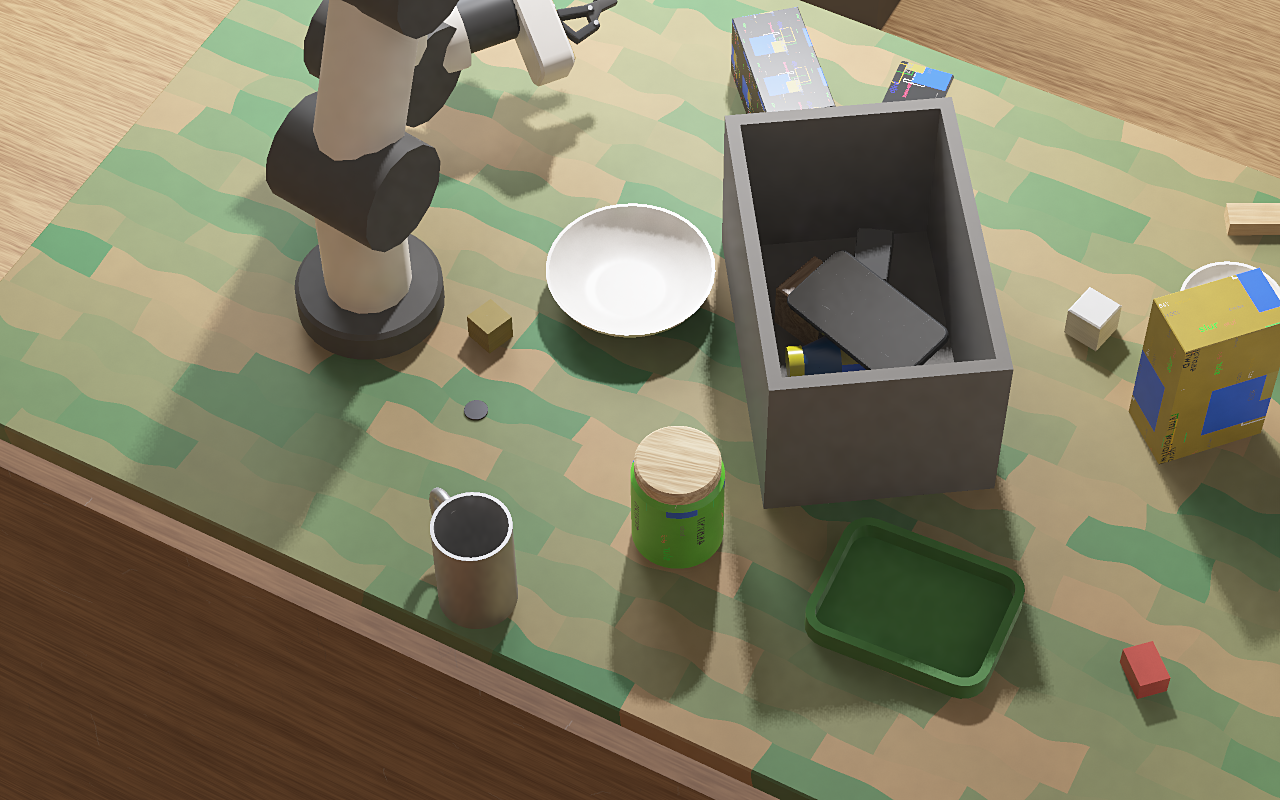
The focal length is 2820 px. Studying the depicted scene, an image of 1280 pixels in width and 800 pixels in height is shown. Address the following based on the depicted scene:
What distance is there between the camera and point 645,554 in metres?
2.376

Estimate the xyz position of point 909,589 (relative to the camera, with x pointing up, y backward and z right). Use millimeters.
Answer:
(-159, -2363, 226)

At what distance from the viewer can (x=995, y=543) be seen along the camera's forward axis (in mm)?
2393

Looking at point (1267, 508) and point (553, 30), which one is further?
point (553, 30)

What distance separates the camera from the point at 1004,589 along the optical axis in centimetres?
236.2

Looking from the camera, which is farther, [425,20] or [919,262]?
[919,262]

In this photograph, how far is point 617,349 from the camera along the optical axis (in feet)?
8.267

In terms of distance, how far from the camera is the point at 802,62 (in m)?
2.626

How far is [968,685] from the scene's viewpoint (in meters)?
2.287

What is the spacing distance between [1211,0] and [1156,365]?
1634mm

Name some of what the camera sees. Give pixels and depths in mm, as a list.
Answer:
- tray (914, 607): 2352 mm

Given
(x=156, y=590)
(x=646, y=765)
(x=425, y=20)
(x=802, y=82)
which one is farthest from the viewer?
(x=802, y=82)

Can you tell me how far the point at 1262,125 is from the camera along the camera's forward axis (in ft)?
12.306

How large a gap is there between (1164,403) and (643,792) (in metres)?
0.691

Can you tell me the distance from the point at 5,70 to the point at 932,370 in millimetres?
1939

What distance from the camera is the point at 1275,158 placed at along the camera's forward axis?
371.6 cm

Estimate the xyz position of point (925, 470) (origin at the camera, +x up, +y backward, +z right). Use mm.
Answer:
(-60, -2394, 242)

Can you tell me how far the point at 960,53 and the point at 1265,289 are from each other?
153.4 centimetres
